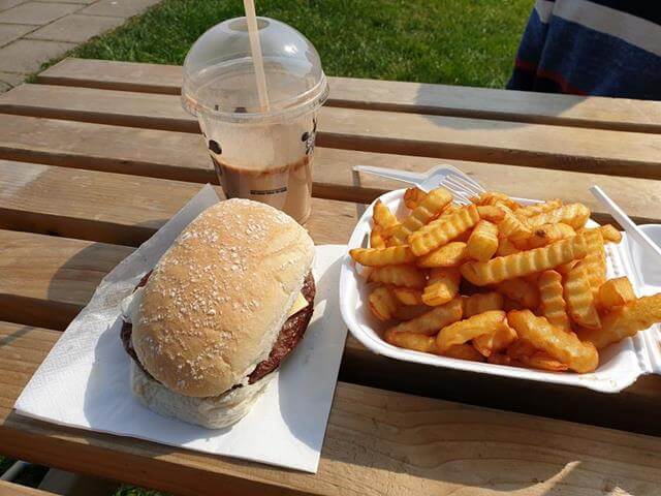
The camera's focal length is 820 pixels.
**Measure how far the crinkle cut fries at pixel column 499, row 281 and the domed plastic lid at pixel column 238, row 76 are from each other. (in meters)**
0.254 m.

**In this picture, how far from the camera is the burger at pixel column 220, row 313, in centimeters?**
42.6 cm.

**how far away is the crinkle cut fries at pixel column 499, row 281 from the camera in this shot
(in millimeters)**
423 mm.

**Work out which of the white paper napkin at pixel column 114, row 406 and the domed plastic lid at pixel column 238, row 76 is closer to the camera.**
The white paper napkin.

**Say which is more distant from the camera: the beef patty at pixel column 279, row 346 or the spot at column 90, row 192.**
The spot at column 90, row 192.

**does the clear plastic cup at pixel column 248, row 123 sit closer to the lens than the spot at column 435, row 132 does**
Yes.

